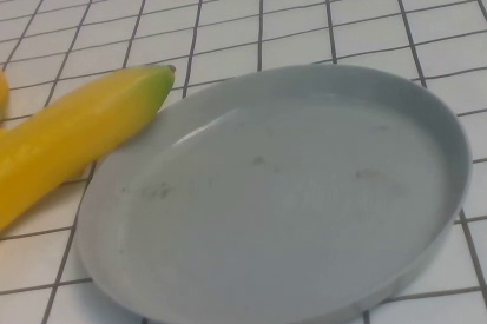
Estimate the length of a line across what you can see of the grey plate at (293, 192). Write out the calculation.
Real size ≈ 17.8 cm
Opposite edges: (81, 253), (469, 156)
Size in the image = √((469 − 81)² + (253 − 156)²) = 400 px
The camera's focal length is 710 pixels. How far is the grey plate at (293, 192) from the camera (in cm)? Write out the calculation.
Distance from the camera = focal length × real size ÷ size in the image = 710 × 17.8 ÷ 400 = 31.6 cm
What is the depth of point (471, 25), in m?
0.43
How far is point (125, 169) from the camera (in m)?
0.37
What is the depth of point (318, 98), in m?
0.40
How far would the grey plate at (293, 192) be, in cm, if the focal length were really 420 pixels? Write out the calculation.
Distance from the camera = focal length × real size ÷ size in the image = 420 × 17.8 ÷ 400 = 18.7 cm
